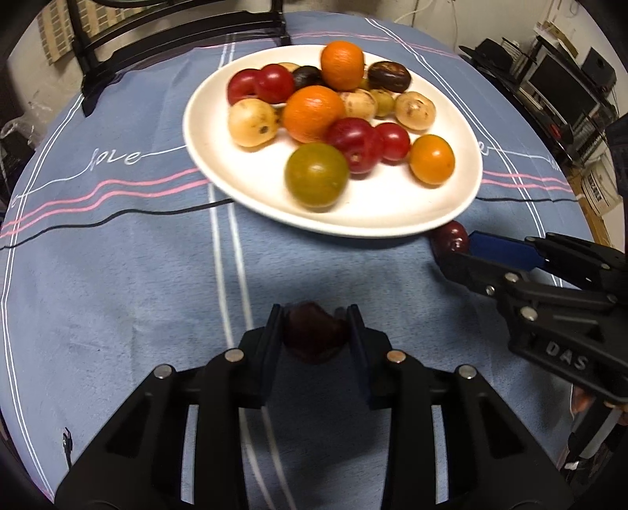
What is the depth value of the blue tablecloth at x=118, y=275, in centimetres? About 12 centimetres
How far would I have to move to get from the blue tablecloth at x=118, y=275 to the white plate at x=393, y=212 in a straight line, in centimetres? About 19 centimetres
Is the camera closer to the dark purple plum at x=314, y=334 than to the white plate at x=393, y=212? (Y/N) Y
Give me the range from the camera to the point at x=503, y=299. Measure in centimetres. About 8 centimetres
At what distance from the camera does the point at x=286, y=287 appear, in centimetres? About 14 centimetres
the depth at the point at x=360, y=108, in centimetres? About 16 centimetres
